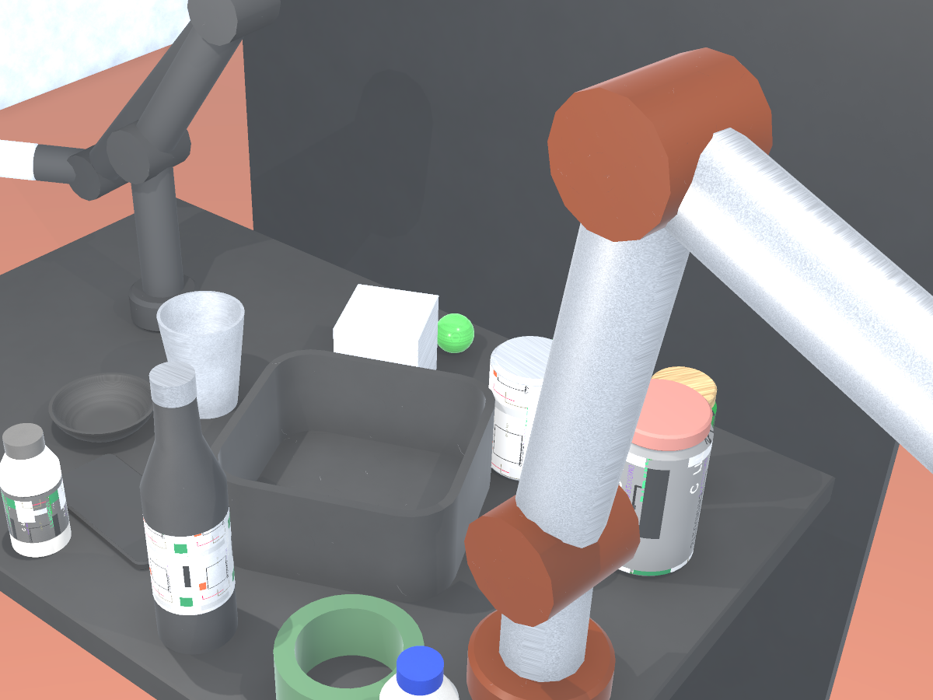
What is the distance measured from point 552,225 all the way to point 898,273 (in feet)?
2.709

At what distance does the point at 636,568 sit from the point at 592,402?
1.064ft

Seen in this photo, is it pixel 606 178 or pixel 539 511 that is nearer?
pixel 606 178

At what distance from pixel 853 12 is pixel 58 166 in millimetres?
854

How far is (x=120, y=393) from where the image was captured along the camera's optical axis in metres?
1.225

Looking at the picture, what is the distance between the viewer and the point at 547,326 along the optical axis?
1507 mm

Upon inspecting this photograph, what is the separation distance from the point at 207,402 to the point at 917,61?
2.268 feet

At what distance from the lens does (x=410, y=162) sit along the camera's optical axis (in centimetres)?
152.7

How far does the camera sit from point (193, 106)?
119.2 centimetres

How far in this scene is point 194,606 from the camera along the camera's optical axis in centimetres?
94.7

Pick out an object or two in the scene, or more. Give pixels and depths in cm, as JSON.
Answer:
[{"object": "bin", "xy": [358, 456], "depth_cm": 117.3}, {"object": "bottle", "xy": [33, 493], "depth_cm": 102.0}]

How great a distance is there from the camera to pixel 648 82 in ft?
2.154

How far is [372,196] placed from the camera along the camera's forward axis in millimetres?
1589

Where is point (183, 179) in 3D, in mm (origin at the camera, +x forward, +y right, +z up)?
(3059, -659, 397)

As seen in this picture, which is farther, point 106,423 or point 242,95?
point 242,95

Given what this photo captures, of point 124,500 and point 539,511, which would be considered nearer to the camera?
point 539,511

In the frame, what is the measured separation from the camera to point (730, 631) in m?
1.540

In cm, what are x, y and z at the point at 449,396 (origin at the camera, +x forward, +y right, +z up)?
(114.5, -1.5, -4.0)
